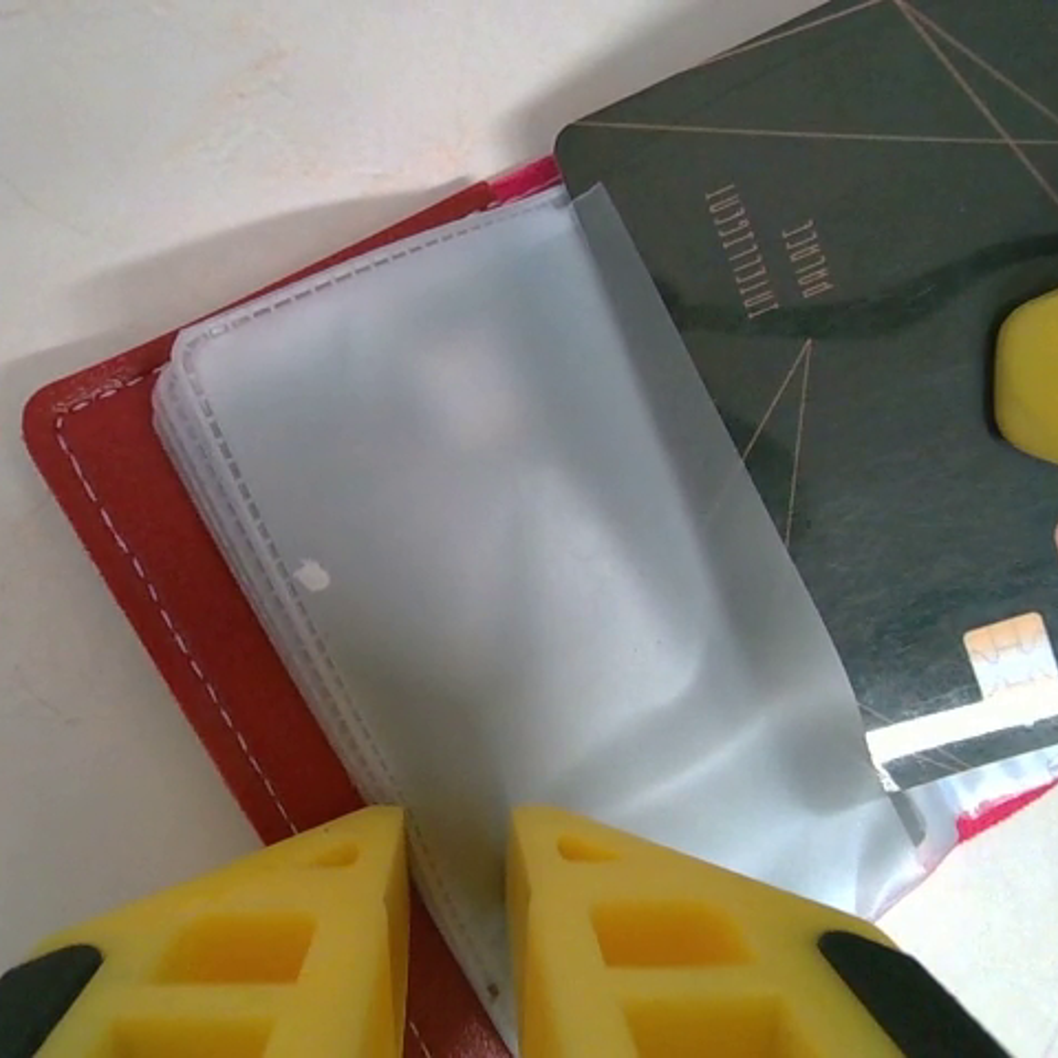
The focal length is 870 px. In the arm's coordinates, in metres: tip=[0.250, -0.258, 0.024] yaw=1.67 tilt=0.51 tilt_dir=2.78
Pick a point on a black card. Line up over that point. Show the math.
Black card: pixel (847, 192)
Spot straight below the gripper: (458, 850)
Gap right in the picture: about 0.041 m
Gap up in the picture: about 0.069 m
Picture right, in the arm's axes = (cos(yaw), sin(yaw)) = (cos(1.67), sin(1.67)) = (-0.099, 0.995)
Picture up, in the arm's axes = (-sin(yaw), cos(yaw)) = (-0.995, -0.099)
Move = gap right * picture right + gap up * picture up = 0.041 * (-0.099, 0.995) + 0.069 * (-0.995, -0.099) = (-0.073, 0.034) m
Goal = tip + move = (0.250, -0.258) + (-0.073, 0.034) = (0.177, -0.224) m
Distance to move = sqrt((-0.073)^2 + 0.034^2) = 0.081 m
Lined up before moving (within 0.02 m)? 0.081 >= 0.02, so no
